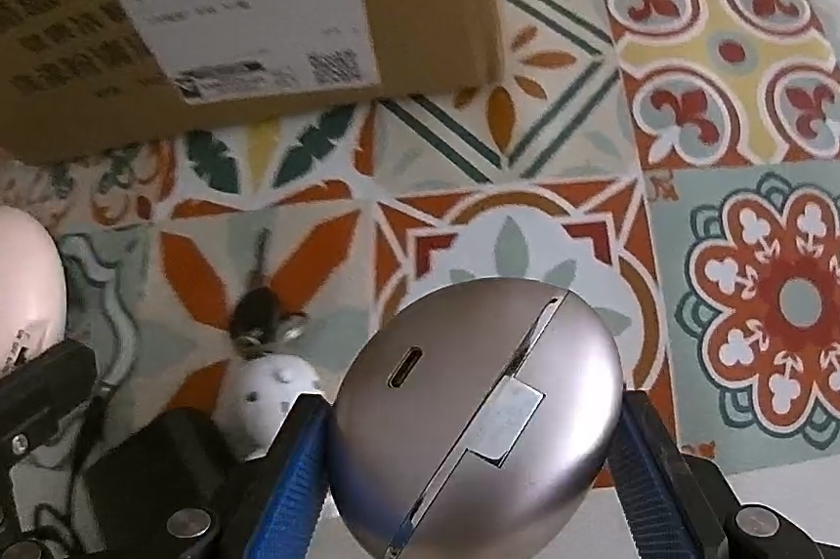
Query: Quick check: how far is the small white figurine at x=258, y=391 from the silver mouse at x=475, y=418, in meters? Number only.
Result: 0.086
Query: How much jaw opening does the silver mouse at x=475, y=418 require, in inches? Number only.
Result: 1.9
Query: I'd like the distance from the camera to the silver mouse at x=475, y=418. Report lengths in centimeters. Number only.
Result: 9.5
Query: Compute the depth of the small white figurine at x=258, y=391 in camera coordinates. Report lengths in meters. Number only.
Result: 0.157
